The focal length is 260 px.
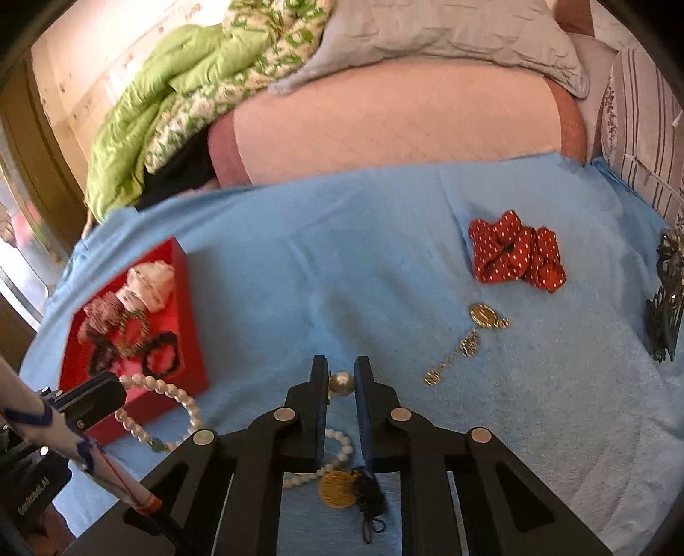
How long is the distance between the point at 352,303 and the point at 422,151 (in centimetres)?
33.0

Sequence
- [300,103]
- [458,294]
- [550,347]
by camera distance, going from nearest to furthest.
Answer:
[550,347], [458,294], [300,103]

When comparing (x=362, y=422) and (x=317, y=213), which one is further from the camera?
(x=317, y=213)

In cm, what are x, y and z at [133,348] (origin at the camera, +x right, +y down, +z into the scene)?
(-22.4, 5.9, 22.1)

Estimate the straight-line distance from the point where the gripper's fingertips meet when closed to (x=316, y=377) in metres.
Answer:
0.032

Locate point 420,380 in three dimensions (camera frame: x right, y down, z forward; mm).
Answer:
(55, 57, 162)

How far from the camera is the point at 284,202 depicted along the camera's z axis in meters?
0.368

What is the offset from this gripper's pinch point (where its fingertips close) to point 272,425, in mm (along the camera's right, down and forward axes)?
(-21, 3, -58)

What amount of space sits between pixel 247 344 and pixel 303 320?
53mm

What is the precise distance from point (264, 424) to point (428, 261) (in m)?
0.201

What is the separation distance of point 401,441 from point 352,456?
3.36 inches

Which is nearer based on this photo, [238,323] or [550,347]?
[550,347]

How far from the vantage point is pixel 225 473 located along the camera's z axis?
0.200 ft

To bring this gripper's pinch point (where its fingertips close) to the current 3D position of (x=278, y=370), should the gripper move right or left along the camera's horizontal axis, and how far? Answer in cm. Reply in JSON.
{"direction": "left", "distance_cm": 4.5}

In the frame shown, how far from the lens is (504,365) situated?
15.1 cm

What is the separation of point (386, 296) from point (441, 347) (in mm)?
63

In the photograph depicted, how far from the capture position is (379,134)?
1.240 feet

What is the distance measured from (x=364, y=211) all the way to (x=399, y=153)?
0.184 metres

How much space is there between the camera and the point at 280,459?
0.211 ft

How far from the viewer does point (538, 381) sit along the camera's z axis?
0.440ft

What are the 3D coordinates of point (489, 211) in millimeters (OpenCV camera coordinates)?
(177, -98, 258)

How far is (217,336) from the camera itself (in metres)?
0.224

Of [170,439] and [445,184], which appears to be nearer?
[170,439]

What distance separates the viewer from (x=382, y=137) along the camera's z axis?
0.380 meters

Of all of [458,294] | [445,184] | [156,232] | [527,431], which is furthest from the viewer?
[156,232]

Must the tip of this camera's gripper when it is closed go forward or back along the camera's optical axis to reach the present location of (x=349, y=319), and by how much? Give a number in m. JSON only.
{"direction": "forward", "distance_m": 0.077}

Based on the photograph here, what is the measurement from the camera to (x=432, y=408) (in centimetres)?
14.8
